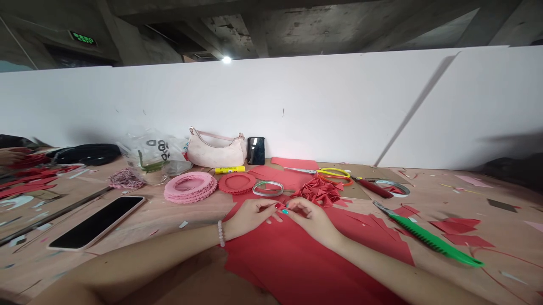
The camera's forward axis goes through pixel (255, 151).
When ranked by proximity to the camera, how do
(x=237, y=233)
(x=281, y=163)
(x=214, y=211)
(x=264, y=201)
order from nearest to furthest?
(x=237, y=233) < (x=264, y=201) < (x=214, y=211) < (x=281, y=163)

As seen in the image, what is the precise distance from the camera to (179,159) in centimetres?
51.4

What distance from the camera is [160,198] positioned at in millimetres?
397

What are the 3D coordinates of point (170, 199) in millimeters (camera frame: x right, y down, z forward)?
(-237, 178, 372)

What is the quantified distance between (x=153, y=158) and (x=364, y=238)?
0.61 meters

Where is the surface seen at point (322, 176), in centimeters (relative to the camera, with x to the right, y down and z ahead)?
(23.8, 12.0, 46.8)

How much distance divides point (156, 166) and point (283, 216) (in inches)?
16.13

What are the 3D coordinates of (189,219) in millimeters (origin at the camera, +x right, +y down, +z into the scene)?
(-158, 220, 323)

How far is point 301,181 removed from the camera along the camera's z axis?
464mm

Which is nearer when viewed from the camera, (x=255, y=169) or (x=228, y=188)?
(x=228, y=188)

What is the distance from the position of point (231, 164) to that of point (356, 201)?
43.0cm

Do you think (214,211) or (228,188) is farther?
(228,188)

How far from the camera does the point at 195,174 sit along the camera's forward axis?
18.60 inches

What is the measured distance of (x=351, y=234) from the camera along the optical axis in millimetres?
289

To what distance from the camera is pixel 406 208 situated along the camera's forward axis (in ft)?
1.19

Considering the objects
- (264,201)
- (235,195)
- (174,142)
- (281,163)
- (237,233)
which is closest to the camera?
(237,233)

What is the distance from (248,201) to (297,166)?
337 millimetres

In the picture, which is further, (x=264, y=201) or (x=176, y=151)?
(x=176, y=151)

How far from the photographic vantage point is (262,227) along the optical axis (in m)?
0.29

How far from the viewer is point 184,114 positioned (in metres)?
0.60

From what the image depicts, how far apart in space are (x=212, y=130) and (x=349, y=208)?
2.010 ft

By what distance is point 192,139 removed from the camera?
522 millimetres

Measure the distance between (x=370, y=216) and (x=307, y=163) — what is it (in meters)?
0.29
